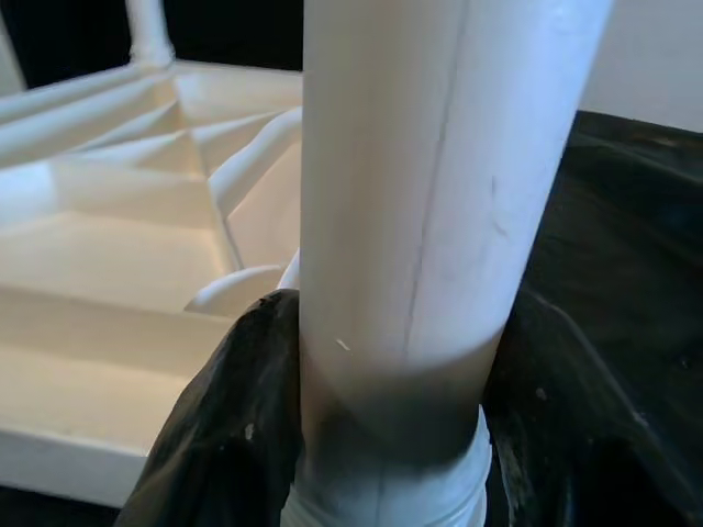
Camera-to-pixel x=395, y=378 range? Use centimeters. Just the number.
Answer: 6.5
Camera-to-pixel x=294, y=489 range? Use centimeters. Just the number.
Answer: 8.1
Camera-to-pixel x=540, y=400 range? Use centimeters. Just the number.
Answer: 6.2
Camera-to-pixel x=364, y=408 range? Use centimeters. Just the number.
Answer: 6.9
